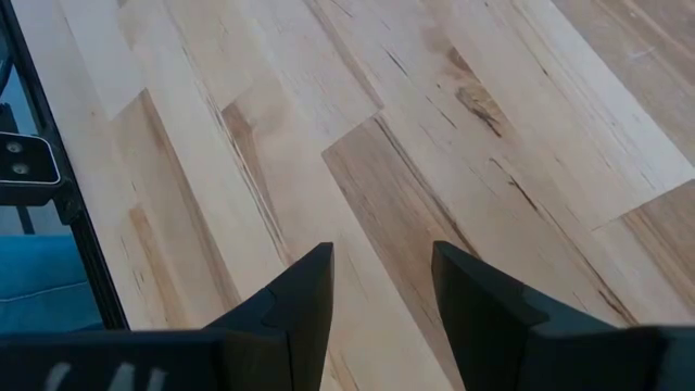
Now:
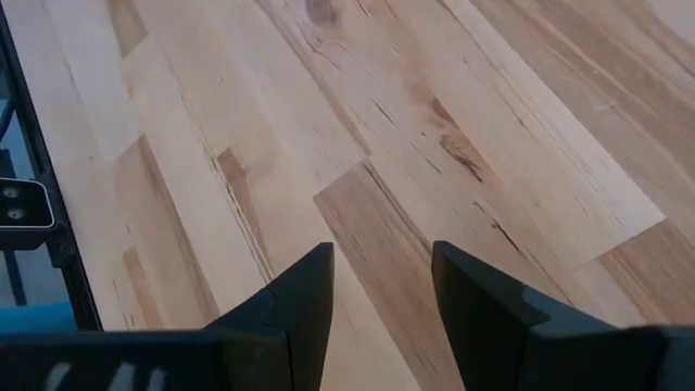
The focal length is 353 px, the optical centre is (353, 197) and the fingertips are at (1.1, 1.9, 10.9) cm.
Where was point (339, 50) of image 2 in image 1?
out of view
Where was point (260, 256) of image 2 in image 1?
[266, 213]
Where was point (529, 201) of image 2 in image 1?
[549, 157]
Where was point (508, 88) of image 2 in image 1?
[533, 34]
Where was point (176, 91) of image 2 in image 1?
[178, 43]
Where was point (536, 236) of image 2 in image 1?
[556, 194]
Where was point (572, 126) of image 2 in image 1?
[602, 76]
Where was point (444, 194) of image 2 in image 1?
[459, 150]
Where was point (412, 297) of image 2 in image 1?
[422, 256]
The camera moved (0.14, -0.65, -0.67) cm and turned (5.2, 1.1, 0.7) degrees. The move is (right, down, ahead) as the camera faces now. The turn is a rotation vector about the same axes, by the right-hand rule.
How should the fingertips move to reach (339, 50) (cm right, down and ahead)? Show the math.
In image 1: out of view, so can't triangulate
Depth by eye ≈ 21.1 cm
Right of the camera = (x - centre x) × depth / focal length = (339 - 353) × 21.1 / 353 = -0.8 cm
Down from the camera = (y - centre y) × depth / focal length = (50 - 197) × 21.1 / 353 = -8.8 cm
From the fingertips = (right, down, depth) - fingertips = (-0.8, -8.8, 21.1) - (1.1, 1.9, 10.9) = (-1.9, -10.7, 10.2) cm
Would closing now pinch that exact spot? no
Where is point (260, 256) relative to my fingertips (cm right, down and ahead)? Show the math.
In image 1: (266, 213)
Lens distortion: small
Corrected for the turn = (266, 213) rotated by (-5.2, -1.1, -0.7) degrees = (258, 247)
Parallax in y = 247 - 256 = -9 px, too small to triangulate
Depth by eye ≈ 21.1 cm
Right of the camera = (x - centre x) × depth / focal length = (260 - 353) × 21.1 / 353 = -5.6 cm
Down from the camera = (y - centre y) × depth / focal length = (256 - 197) × 21.1 / 353 = 3.5 cm
From the fingertips = (right, down, depth) - fingertips = (-5.6, 3.5, 21.1) - (1.1, 1.9, 10.9) = (-6.7, 1.6, 10.2) cm
Would closing now pinch that exact spot? no
